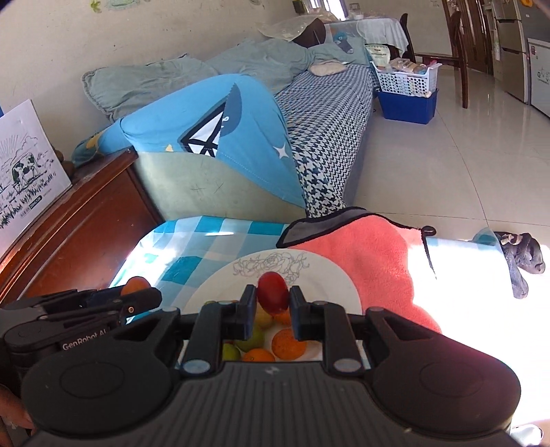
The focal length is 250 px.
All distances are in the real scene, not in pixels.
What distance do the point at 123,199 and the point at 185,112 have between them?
0.220 meters

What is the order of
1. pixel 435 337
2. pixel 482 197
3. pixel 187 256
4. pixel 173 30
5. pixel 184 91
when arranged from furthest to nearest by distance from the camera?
pixel 173 30, pixel 482 197, pixel 187 256, pixel 184 91, pixel 435 337

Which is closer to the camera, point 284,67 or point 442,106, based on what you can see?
point 284,67

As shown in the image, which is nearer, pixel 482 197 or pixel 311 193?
pixel 311 193

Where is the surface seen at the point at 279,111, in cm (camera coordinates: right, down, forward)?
(1.1, -16.5, 32.9)

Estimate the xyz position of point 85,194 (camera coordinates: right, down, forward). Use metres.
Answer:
(-0.313, -0.061, 0.346)

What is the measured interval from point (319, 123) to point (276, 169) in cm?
32.6

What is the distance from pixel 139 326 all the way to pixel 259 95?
315 mm

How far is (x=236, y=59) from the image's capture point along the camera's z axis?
1.001 m

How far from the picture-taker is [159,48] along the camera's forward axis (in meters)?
0.814

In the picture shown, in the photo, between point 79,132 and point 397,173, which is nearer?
point 79,132

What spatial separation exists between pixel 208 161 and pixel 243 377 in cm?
37.0

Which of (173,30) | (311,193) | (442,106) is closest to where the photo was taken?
(311,193)

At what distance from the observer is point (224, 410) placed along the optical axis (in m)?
0.042

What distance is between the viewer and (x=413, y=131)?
1269mm

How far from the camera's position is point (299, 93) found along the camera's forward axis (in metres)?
1.007

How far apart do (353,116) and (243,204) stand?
0.666 meters

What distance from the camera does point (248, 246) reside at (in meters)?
0.383

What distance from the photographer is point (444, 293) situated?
213 millimetres

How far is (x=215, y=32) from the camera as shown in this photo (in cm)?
109.0

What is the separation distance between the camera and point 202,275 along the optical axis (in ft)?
1.173

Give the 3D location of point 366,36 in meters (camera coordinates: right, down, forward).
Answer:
(0.799, -1.634, 1.586)

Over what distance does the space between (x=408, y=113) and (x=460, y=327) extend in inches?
62.59
